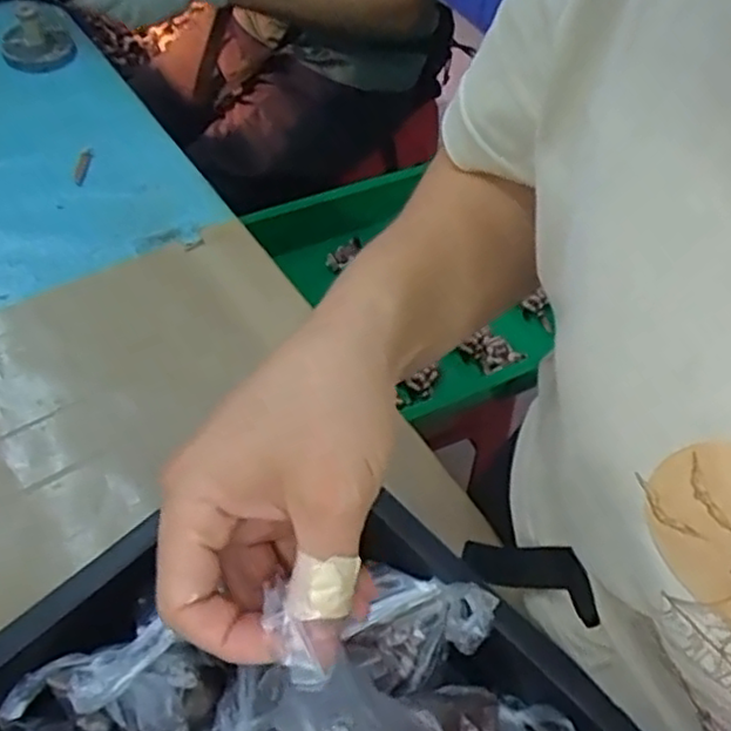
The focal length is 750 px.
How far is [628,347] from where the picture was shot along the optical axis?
9.58 inches

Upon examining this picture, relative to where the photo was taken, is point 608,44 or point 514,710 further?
point 514,710

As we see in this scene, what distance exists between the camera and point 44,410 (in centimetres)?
58.6

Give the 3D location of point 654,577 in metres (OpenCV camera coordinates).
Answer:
(0.100, 0.073, 0.259)

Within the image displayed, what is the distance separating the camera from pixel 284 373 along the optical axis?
0.787ft

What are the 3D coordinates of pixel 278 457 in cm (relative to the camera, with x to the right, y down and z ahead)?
(-2.7, 2.8, 23.1)

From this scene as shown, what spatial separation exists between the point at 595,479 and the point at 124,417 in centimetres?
43.0

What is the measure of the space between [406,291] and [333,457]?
74 millimetres

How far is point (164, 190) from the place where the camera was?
2.460ft

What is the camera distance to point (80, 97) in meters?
0.80

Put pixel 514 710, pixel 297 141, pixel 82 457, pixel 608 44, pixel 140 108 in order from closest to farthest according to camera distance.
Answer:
1. pixel 608 44
2. pixel 514 710
3. pixel 82 457
4. pixel 140 108
5. pixel 297 141

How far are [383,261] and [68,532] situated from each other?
0.37 m

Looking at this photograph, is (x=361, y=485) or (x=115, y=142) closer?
(x=361, y=485)

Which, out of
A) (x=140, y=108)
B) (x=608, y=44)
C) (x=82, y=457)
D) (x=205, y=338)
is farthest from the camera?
(x=140, y=108)

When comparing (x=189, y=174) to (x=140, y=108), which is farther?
(x=140, y=108)

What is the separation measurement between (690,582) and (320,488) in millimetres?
124

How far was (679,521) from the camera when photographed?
0.772 feet

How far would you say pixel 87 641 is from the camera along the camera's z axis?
0.42 m

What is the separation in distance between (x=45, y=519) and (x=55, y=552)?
0.03 meters

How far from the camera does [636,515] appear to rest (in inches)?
9.88

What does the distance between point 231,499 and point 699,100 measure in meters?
0.17

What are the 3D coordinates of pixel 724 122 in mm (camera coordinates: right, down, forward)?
(92, -62, 191)

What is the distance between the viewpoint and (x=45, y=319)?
0.63m
